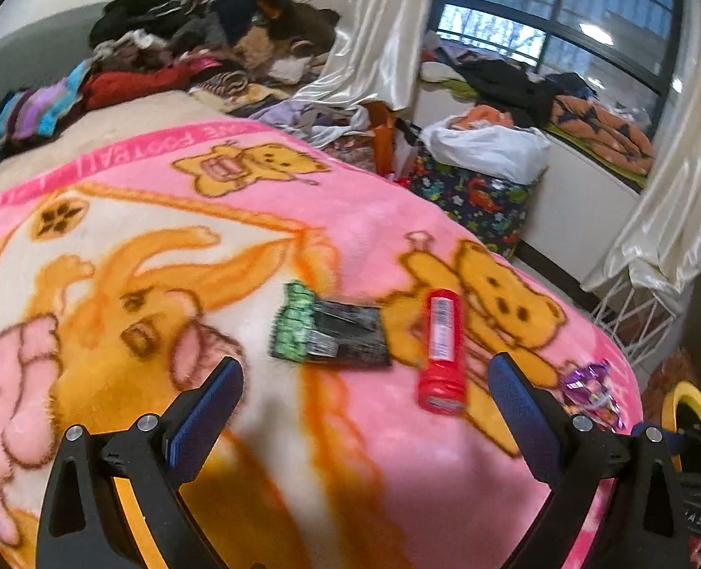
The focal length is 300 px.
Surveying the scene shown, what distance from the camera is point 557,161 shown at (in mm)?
1034

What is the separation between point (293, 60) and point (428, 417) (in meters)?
1.556

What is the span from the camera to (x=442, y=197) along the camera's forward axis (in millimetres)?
1058

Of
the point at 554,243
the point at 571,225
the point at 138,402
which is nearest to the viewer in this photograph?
the point at 138,402

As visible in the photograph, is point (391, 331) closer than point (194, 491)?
No

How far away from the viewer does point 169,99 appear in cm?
74.7

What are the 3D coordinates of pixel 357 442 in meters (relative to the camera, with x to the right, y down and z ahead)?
(0.003, 0.083, 0.143)

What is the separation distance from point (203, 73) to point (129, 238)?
129.9 cm

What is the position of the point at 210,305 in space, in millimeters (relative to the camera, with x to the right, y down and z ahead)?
(-93, 15, 185)

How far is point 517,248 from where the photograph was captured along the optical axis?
1.340 meters

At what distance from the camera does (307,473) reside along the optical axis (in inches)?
4.77

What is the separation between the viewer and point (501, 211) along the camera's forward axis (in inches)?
37.22

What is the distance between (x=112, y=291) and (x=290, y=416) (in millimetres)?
167

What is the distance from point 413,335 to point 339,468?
11.0cm

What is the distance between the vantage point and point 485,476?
141mm

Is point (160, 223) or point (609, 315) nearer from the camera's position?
point (160, 223)

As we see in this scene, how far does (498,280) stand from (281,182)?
0.272 meters

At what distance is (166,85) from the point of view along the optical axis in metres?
0.879

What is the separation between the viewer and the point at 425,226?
31.1 centimetres

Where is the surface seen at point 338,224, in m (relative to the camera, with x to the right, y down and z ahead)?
(-0.012, -0.055, 0.274)

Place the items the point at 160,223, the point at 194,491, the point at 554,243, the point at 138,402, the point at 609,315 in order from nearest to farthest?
the point at 194,491
the point at 138,402
the point at 160,223
the point at 609,315
the point at 554,243

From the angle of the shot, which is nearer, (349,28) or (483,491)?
(483,491)

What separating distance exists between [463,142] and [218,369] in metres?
1.004
